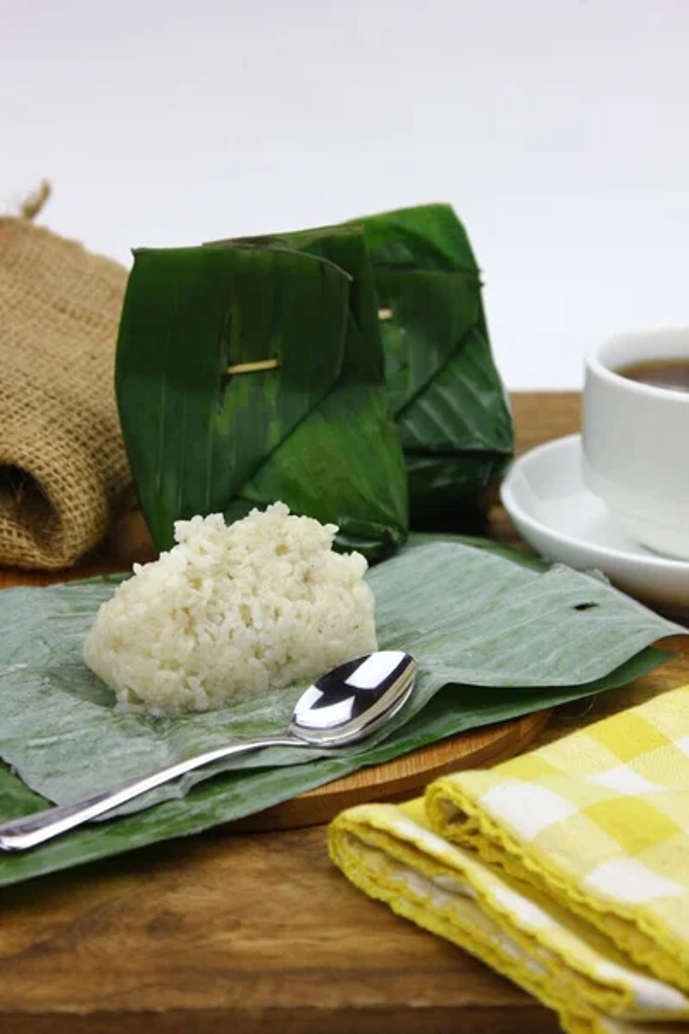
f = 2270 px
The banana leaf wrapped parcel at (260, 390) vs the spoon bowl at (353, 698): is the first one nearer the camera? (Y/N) N.
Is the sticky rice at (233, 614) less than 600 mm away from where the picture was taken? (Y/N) N.
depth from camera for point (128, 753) Its depth is about 684 mm.
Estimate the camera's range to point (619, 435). Depth: 846 mm.
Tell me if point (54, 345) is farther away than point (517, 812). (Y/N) Y.
